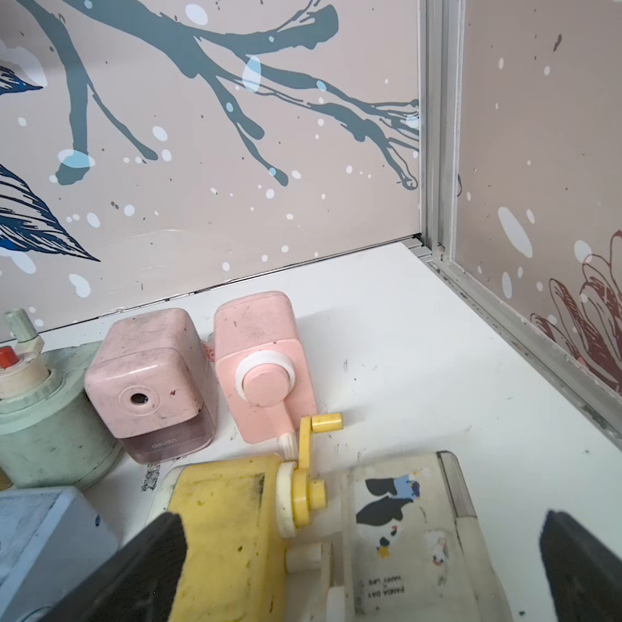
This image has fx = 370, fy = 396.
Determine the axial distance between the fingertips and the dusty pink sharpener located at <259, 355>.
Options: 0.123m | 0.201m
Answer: 0.123m
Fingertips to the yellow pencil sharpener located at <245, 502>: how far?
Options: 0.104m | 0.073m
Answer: 0.104m
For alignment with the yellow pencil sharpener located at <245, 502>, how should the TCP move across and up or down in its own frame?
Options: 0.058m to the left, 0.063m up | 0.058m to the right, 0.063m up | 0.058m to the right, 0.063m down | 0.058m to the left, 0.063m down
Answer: 0.058m to the left, 0.063m down
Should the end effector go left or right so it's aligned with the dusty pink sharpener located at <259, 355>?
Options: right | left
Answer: left
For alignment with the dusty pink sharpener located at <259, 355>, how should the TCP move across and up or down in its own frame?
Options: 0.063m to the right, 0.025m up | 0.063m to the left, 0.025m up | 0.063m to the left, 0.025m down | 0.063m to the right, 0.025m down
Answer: 0.063m to the left, 0.025m down
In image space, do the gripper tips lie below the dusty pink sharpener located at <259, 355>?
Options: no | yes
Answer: yes
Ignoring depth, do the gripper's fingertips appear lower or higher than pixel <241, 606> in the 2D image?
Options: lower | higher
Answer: higher
